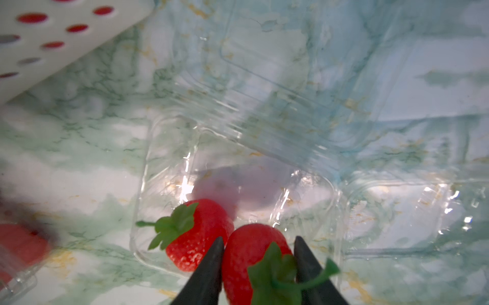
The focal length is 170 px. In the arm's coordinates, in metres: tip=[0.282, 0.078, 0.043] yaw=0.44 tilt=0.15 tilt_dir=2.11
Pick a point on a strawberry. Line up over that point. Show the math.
Strawberry: at (248, 253)
Where the gripper would land: (252, 247)
Gap right in the picture ≈ -0.002 m
Gap up in the picture ≈ 0.012 m (measured parallel to the ground, though from here the point appears below the landing spot)
Picture right, in the arm's axes = (cos(yaw), sin(yaw)) = (cos(0.44), sin(0.44)) = (0.905, 0.426)
Picture up, in the arm's axes = (-sin(yaw), cos(yaw)) = (-0.426, 0.905)
Move = gap right · picture right + gap up · picture up = -0.002 · (0.905, 0.426) + 0.012 · (-0.426, 0.905) = (-0.007, 0.010) m
New position = tip + move = (0.282, 0.078) + (-0.007, 0.010) = (0.275, 0.088) m
Length of the move = √((-0.007)² + 0.010²) = 0.012 m
Lined up before the move (within 0.02 m)? 0.012 < 0.02, so yes
